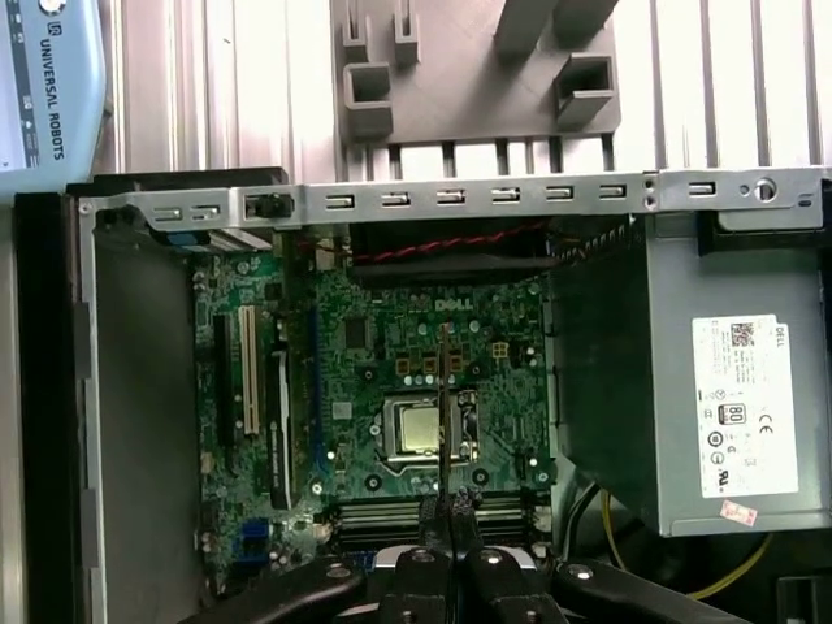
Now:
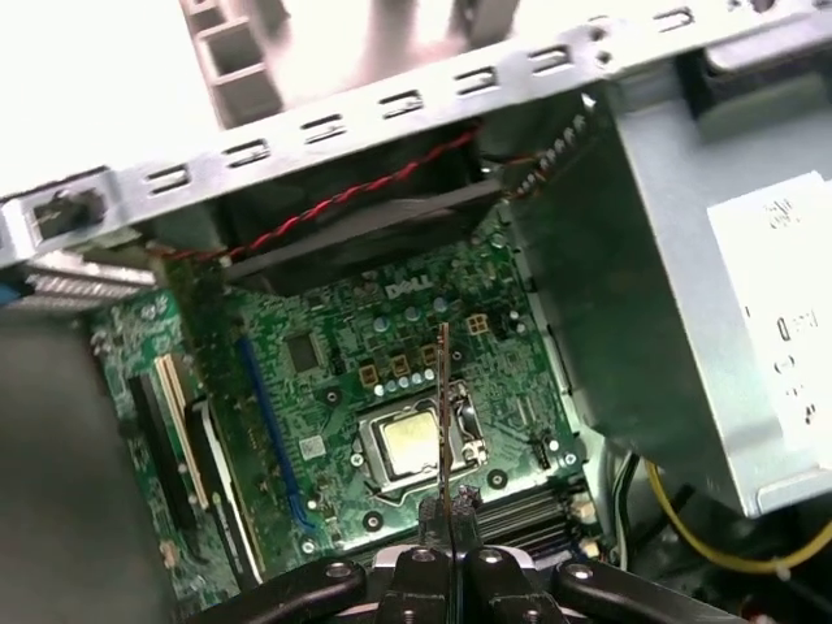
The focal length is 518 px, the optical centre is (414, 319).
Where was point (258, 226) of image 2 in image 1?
[382, 244]
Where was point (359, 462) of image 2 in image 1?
[376, 432]
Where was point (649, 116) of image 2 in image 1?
[669, 243]
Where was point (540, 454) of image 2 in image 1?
[520, 466]
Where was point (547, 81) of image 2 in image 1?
[607, 205]
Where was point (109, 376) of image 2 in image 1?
[198, 309]
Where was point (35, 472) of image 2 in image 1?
[142, 369]
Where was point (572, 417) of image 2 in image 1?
[553, 445]
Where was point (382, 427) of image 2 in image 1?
[402, 409]
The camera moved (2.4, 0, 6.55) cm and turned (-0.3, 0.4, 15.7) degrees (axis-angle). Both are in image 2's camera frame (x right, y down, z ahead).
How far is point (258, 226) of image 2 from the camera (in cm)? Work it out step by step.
Same point in image 1: (382, 244)
Lens distortion: small
With the camera's turn undone = (382, 244) rotated by (0.3, -0.4, -15.7) degrees = (359, 253)
Disparity in x = 359 - 258 = 101 px
Pixels from centre = 359 - 414 = -55 px
Depth = (focal length × move right - pixels from centre × move ahead) / disparity = (518 × 2.4 - (-55) × 6.55) / 101 = (1243.2 - (-360.25)) / 101 = 1603.45 / 101 = 15.9 cm
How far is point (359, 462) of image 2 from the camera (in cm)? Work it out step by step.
Same point in image 1: (376, 432)
Lens distortion: small
With the camera's turn undone = (376, 432) rotated by (0.3, -0.4, -15.7) degrees = (404, 436)
Disparity in x = 404 - 359 = 45 px
Pixels from centre = 404 - 414 = -10 px
Depth = (focal length × move right - pixels from centre × move ahead) / disparity = (518 × 2.4 - (-10) × 6.55) / 45 = (1243.2 - (-65.5)) / 45 = 1308.7 / 45 = 29.1 cm
